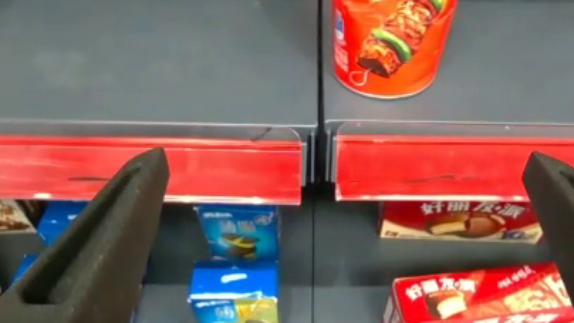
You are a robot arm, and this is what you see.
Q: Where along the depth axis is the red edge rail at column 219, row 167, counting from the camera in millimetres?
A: Roughly 274 mm
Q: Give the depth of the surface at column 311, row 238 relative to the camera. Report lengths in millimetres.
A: Roughly 659 mm
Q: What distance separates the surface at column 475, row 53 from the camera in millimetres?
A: Roughly 301 mm
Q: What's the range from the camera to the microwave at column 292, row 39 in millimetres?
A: I don't see a microwave.
